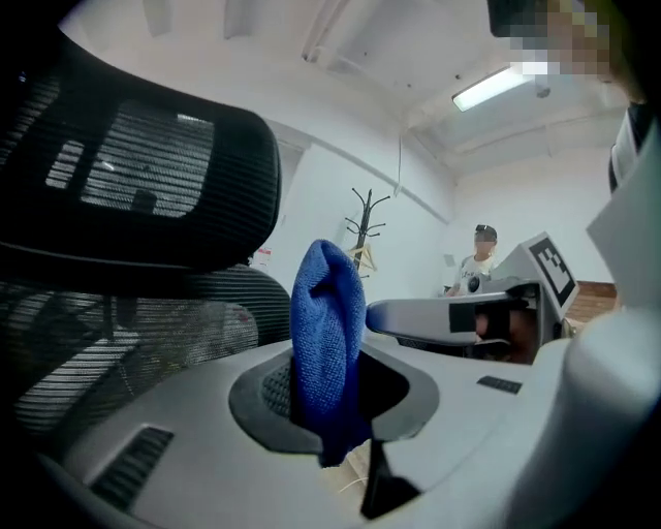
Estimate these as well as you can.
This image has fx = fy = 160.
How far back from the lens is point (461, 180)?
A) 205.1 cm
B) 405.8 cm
A) 205.1 cm
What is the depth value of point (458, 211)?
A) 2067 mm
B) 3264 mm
A) 2067 mm
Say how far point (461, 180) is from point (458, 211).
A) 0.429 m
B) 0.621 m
B) 0.621 m
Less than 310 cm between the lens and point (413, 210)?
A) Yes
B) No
A) Yes
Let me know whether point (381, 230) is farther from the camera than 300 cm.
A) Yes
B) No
B) No
